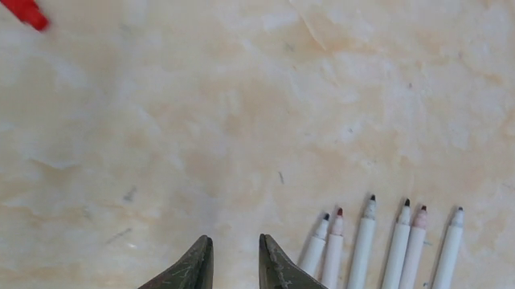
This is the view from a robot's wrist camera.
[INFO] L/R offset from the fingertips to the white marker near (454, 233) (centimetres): 14.4 right
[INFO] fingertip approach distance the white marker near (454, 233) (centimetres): 4.9
